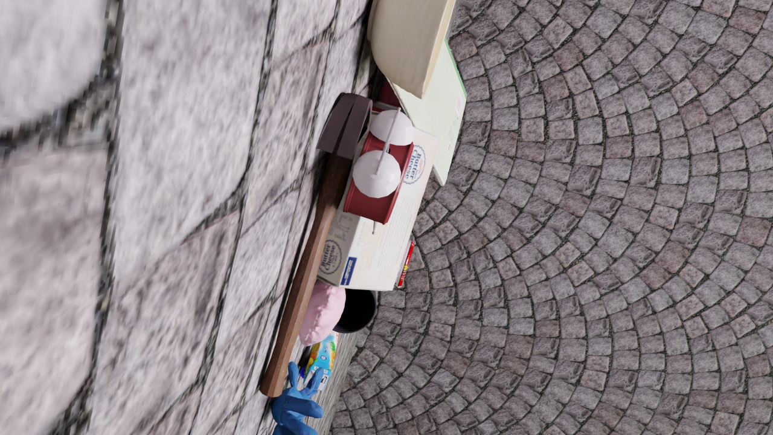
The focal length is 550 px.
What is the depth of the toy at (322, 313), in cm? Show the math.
Edges: (327, 283), (307, 346)
Actual span parallel to the image plane ≈ 8.1 cm
Span in pixels = √((327 − 307)² + (346 − 283)²) = 66 px
Distance from the camera = focal length × actual span / span in pixels = 550 × 8.1 / 66 = 67.5 cm
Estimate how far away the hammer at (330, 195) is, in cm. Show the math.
Edges: (355, 94), (261, 390)
Actual span parallel to the image plane ≈ 32.0 cm
Span in pixels = √((355 − 261)² + (390 − 94)²) = 311 px
Distance from the camera = focal length × actual span / span in pixels = 550 × 32.0 / 311 = 56.6 cm
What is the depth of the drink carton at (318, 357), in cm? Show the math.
Edges: (336, 332), (318, 392)
Actual span parallel to the image plane ≈ 10.2 cm
Span in pixels = √((336 − 318)² + (392 − 332)²) = 63 px
Distance from the camera = focal length × actual span / span in pixels = 550 × 10.2 / 63 = 89.0 cm
